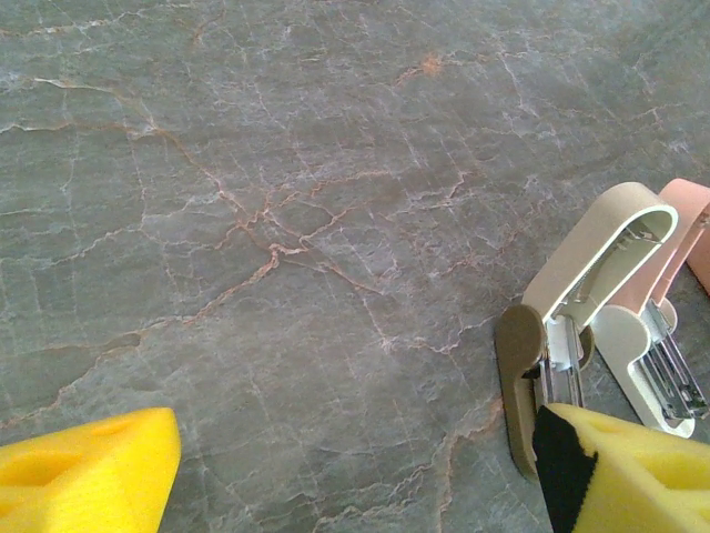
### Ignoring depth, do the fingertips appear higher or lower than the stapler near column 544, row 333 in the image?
lower

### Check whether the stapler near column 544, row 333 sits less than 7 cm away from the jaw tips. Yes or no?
no

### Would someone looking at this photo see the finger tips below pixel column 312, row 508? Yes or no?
no

